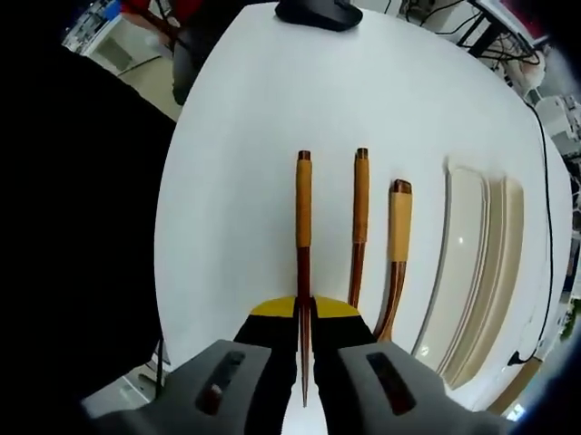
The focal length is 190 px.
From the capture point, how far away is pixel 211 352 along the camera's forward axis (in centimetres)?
5.4

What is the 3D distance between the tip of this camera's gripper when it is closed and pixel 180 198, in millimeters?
124

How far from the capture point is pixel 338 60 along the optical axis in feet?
0.426

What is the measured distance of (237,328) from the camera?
0.401 feet

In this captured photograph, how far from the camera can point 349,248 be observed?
122 millimetres

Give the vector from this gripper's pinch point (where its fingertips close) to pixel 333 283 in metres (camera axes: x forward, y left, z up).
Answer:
(-0.006, -0.011, 0.008)

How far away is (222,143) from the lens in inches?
5.08

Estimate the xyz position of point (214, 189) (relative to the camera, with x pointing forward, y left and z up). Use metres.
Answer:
(0.127, 0.061, 0.017)

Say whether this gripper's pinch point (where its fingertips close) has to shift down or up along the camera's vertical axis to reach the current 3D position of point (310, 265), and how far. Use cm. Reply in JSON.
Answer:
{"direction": "up", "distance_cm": 2.1}

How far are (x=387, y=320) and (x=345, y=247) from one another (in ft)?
0.213

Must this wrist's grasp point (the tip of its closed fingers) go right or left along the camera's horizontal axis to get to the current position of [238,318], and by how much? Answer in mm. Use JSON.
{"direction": "left", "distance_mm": 57}

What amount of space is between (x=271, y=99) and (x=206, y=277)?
0.145m

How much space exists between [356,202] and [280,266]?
0.065 metres

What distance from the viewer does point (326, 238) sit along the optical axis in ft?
0.404

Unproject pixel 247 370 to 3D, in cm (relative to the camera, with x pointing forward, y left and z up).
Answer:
(4.6, 1.8, -5.3)

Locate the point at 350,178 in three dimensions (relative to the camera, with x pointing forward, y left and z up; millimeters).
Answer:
(124, -34, 24)

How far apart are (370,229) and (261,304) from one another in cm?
8.3

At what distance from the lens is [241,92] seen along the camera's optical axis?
0.131 metres

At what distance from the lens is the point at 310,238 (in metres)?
0.122

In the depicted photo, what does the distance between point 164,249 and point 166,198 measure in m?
0.042

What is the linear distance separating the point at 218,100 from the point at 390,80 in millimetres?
152

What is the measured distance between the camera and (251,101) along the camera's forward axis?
0.427ft
